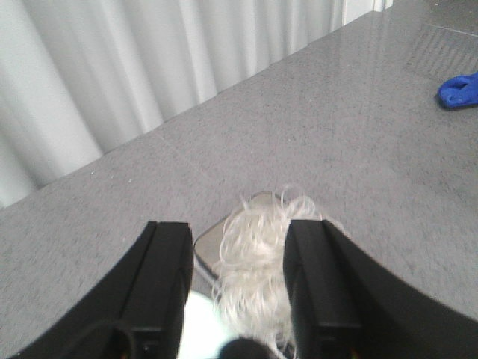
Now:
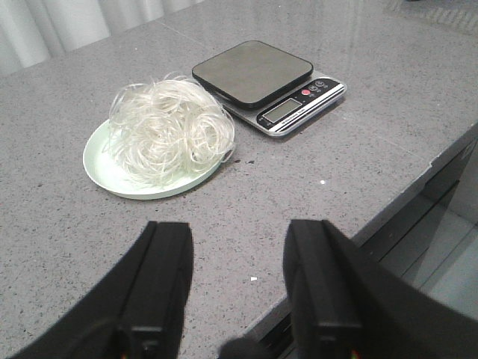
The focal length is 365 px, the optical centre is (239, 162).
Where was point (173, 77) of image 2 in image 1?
hidden
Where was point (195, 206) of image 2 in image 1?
out of view
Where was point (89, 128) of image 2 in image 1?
hidden
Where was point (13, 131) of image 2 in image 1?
out of view
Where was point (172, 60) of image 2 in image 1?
[172, 203]
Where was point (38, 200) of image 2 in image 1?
out of view
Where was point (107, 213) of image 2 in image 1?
out of view
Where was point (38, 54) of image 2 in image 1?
[17, 192]
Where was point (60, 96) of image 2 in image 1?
[38, 264]
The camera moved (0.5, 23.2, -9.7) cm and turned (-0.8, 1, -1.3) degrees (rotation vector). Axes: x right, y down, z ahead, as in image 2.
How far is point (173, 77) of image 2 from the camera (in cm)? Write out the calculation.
In image 1: hidden, so can't triangulate
Depth ≈ 60.4 cm
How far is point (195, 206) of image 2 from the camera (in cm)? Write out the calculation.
In image 1: out of view, so can't triangulate
Depth ≈ 39.6 cm
